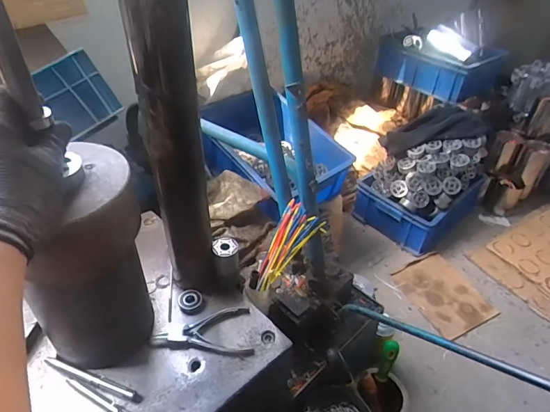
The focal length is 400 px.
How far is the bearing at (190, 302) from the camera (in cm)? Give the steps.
Opposite edges: (177, 302), (203, 302)
Real size across the line of sight ≈ 3.9 cm
Apparent size = 203 − 177 = 26 px
Depth = focal length × real size ÷ apparent size = 400 × 3.9 ÷ 26 = 60.0 cm
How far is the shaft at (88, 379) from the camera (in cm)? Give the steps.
Opposite edges: (45, 358), (142, 400)
Real size across the line of sight ≈ 13.1 cm
Apparent size = √((142 − 45)² + (400 − 358)²) = 106 px
Depth = focal length × real size ÷ apparent size = 400 × 13.1 ÷ 106 = 49.4 cm
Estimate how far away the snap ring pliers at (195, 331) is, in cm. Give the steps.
Opposite edges: (151, 339), (254, 352)
Real size across the line of sight ≈ 14.3 cm
Apparent size = √((254 − 151)² + (352 − 339)²) = 104 px
Depth = focal length × real size ÷ apparent size = 400 × 14.3 ÷ 104 = 55.0 cm
